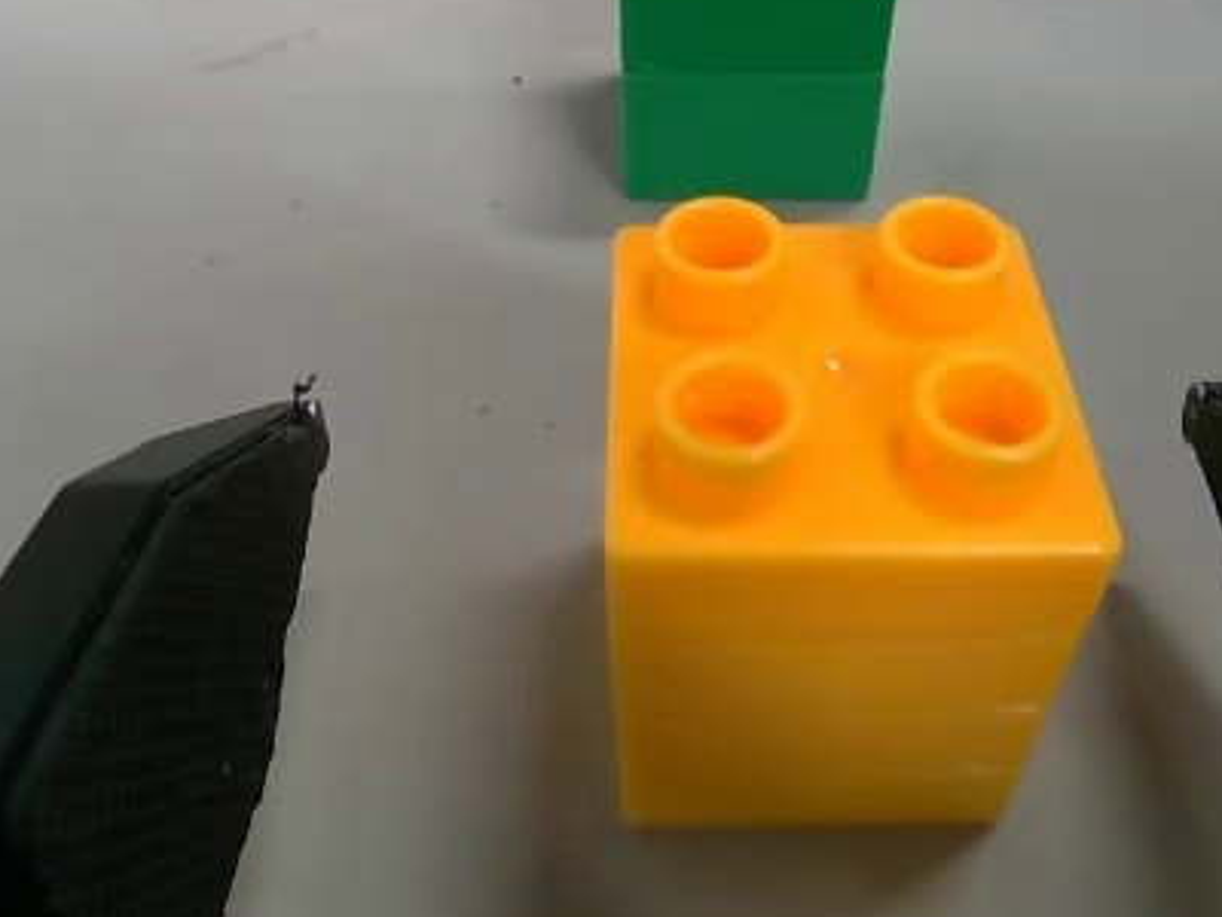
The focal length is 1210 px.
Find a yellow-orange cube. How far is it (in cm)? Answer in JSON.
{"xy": [869, 539], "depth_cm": 7.2}
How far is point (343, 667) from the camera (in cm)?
10.3
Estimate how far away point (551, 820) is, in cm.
9.3
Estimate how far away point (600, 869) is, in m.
0.090
